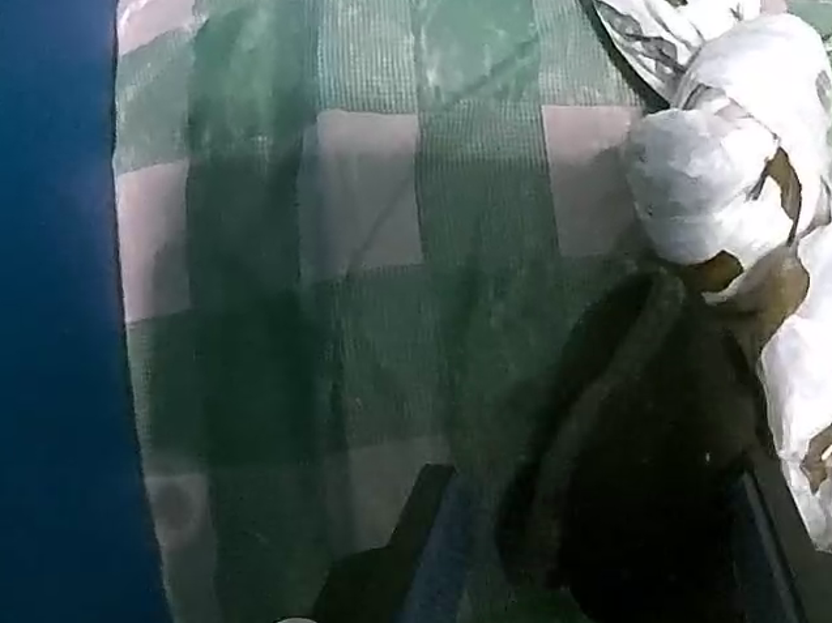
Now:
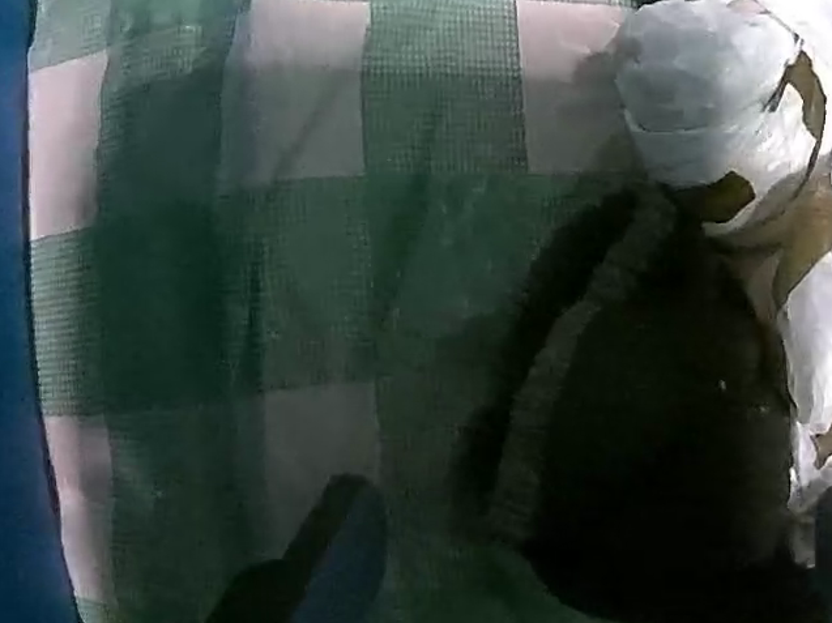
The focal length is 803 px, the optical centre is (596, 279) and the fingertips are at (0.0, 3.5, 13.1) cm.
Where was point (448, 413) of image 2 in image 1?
[501, 468]
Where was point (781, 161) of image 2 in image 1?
[764, 240]
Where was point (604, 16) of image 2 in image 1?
[617, 116]
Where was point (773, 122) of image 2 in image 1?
[756, 208]
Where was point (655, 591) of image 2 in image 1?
[665, 610]
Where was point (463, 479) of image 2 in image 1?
[505, 533]
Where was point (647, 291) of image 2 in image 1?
[662, 355]
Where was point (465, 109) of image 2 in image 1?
[506, 204]
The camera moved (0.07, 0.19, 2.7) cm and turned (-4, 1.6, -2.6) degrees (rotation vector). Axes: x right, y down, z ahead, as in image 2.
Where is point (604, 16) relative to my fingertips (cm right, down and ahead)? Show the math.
Match in image 1: (617, 116)
Lens distortion: too large to triangulate
Estimated depth ≈ 15.3 cm
Right of the camera ≈ 0.2 cm
Down from the camera ≈ -5.2 cm
Offset = (right, down, depth) - fingertips = (0.2, -5.2, 15.3) - (0.0, 3.5, 13.1) = (0.2, -8.7, 2.2) cm
Would the fingertips close on that exact spot? no
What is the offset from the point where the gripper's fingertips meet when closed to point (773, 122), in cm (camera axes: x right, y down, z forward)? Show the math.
Match in image 1: (756, 208)
Lens distortion: too large to triangulate
Estimated depth ≈ 11.4 cm
Right of the camera = (x - centre x) · depth / focal length = (773 - 596) · 11.4 / 803 = 2.5 cm
Down from the camera = (y - centre y) · depth / focal length = (122 - 279) · 11.4 / 803 = -2.2 cm
Offset = (right, down, depth) - fingertips = (2.5, -2.2, 11.4) - (0.0, 3.5, 13.1) = (2.5, -5.7, -1.7) cm
Would the fingertips close on that exact spot? no
